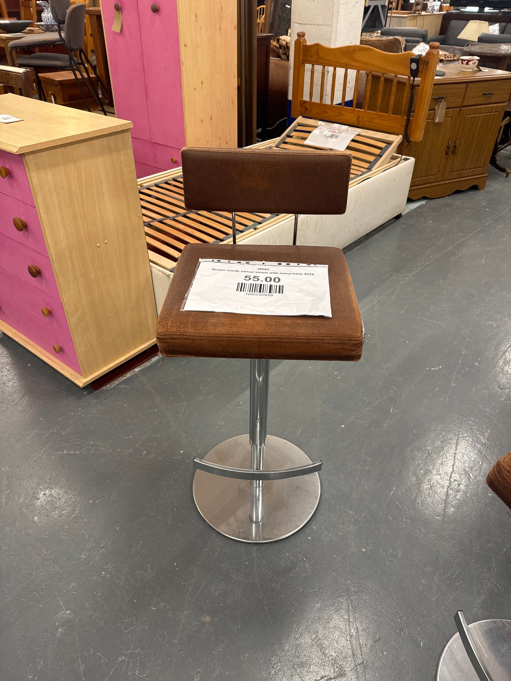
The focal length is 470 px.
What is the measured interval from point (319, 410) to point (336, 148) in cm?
197

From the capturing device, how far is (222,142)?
11.3 ft

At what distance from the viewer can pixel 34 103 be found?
187cm

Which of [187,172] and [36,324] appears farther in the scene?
[36,324]

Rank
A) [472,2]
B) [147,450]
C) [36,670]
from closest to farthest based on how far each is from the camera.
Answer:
[36,670] → [147,450] → [472,2]

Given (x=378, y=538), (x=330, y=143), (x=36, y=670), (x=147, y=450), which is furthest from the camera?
(x=330, y=143)

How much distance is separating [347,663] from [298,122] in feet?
10.8

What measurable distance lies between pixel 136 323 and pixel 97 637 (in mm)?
1186

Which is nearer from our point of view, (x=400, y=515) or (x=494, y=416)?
(x=400, y=515)

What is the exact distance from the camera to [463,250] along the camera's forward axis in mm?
3107

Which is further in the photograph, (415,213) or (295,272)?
(415,213)

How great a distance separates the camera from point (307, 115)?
3.54m

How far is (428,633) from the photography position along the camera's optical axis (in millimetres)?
1257

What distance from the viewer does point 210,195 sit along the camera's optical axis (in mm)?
1336

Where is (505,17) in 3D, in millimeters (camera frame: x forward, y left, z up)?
(7574, -4009, 5185)

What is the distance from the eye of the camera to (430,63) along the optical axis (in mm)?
2787

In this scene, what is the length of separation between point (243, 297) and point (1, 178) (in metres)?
1.02

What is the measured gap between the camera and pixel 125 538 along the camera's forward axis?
1463 millimetres

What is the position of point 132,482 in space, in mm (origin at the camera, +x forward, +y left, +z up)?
(1628, 426, -492)

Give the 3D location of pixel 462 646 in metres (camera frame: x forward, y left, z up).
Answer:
(1.23, -0.54, -0.80)

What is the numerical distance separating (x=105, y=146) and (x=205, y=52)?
1.82m

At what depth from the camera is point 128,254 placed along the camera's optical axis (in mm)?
1880

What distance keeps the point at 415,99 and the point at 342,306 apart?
2.53 meters
